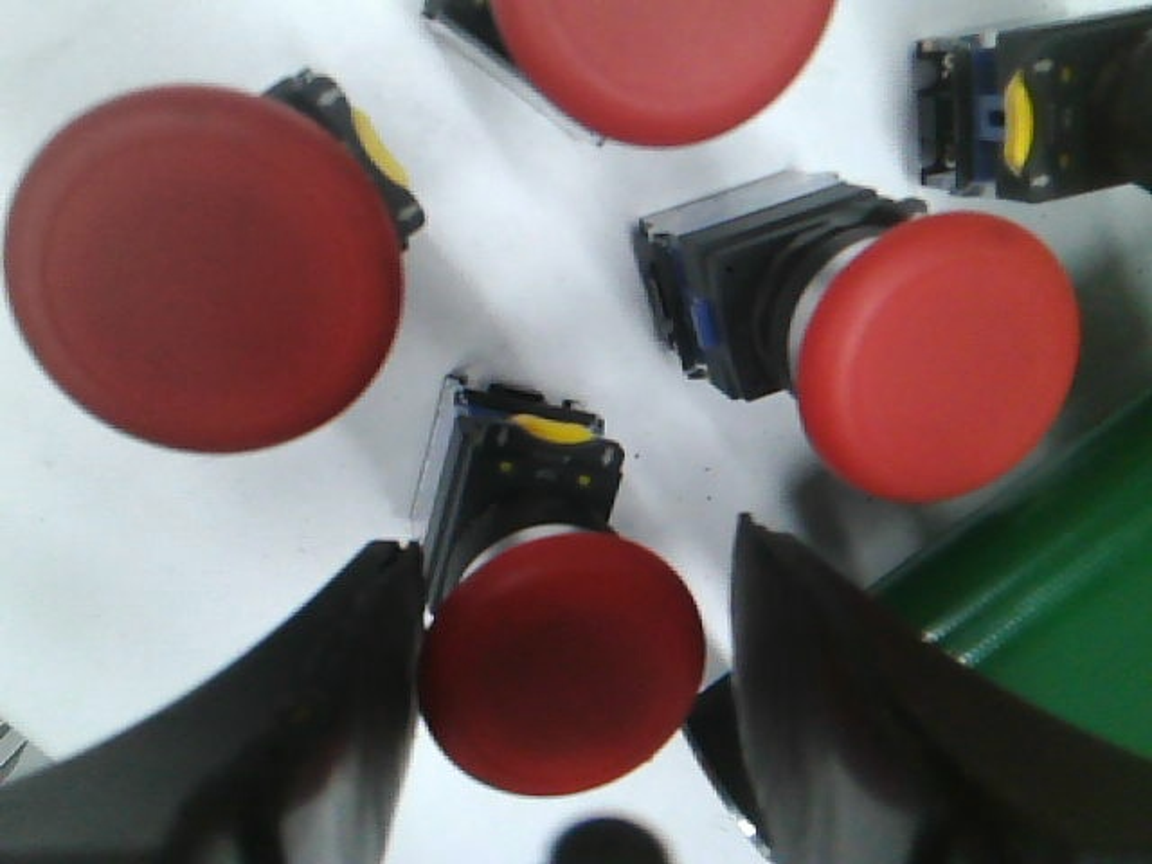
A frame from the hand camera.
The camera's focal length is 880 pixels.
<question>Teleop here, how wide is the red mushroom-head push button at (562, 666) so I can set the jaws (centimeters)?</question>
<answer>3.8 cm</answer>
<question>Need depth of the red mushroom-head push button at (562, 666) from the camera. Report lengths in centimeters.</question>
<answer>11.5 cm</answer>
